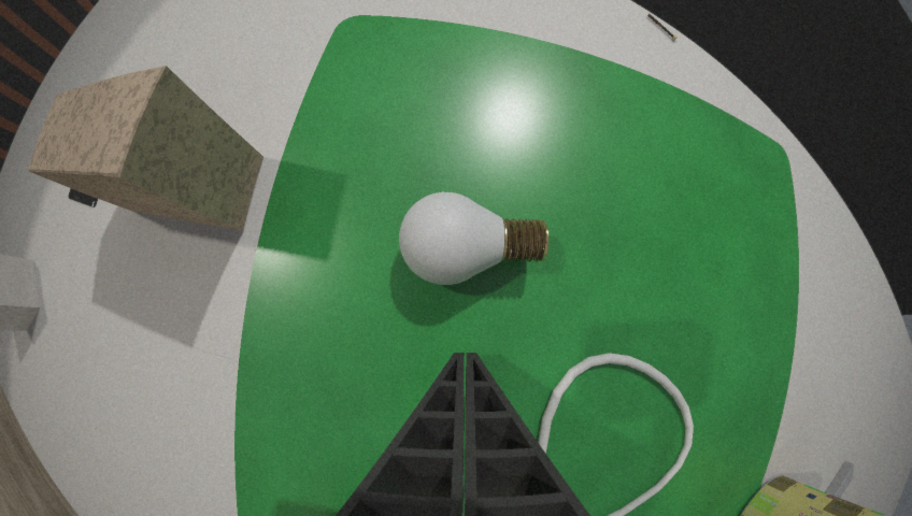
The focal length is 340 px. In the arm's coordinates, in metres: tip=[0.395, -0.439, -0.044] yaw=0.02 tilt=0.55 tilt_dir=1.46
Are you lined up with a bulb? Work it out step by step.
Bulb: at (465, 239)
Spot straight below the gripper: (462, 363)
Offset right in the image ≈ -0.001 m
Offset up in the image ≈ 0.047 m
Image right, in the arm's axes = (cos(yaw), sin(yaw)) = (cos(0.02), sin(0.02)) = (1.000, 0.020)
Image up, in the arm's axes = (-sin(yaw), cos(yaw)) = (-0.020, 1.000)
Move = offset right × image right + offset up × image up = -0.001 × (1.000, 0.020) + 0.047 × (-0.020, 1.000) = (-0.002, 0.047) m
Target = tip + move = (0.395, -0.439) + (-0.002, 0.047) = (0.393, -0.392) m
Distance to move = √((-0.002)² + 0.047²) = 0.047 m
Lined up (within 0.02 m)? 0.047 ≥ 0.02, so no
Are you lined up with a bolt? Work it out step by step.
Bolt: at (663, 27)
Spot straight below the gripper: (462, 363)
Offset right in the image ≈ 0.143 m
Offset up in the image ≈ 0.209 m
Image right, in the arm's axes = (cos(yaw), sin(yaw)) = (cos(0.02), sin(0.02)) = (1.000, 0.020)
Image up, in the arm's axes = (-sin(yaw), cos(yaw)) = (-0.020, 1.000)
Move = offset right × image right + offset up × image up = 0.143 × (1.000, 0.020) + 0.209 × (-0.020, 1.000) = (0.139, 0.212) m
Target = tip + move = (0.395, -0.439) + (0.139, 0.212) = (0.534, -0.227) m
Distance to move = √(0.139² + 0.212²) = 0.254 m
Lined up (within 0.02 m)? 0.254 ≥ 0.02, so no
